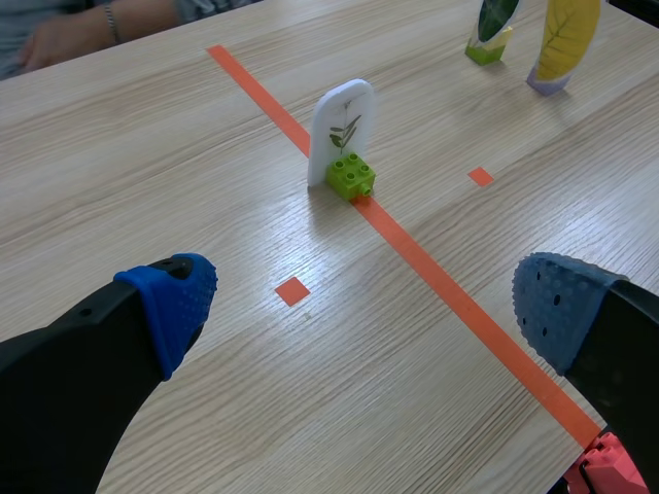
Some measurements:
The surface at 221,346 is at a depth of 29.1 cm.
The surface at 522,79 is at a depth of 47.1 cm.
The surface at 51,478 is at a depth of 6.6 cm.
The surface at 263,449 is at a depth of 25.9 cm.
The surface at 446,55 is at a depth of 48.8 cm.
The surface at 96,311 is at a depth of 7.8 cm.
